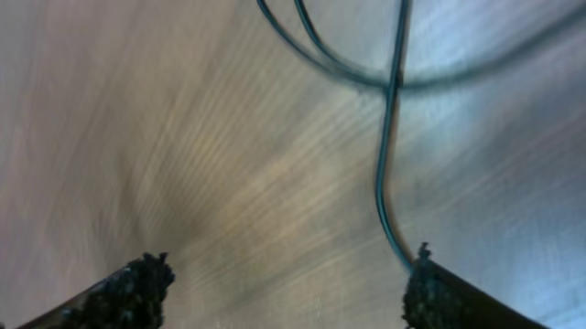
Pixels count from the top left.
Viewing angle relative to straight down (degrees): 32 degrees
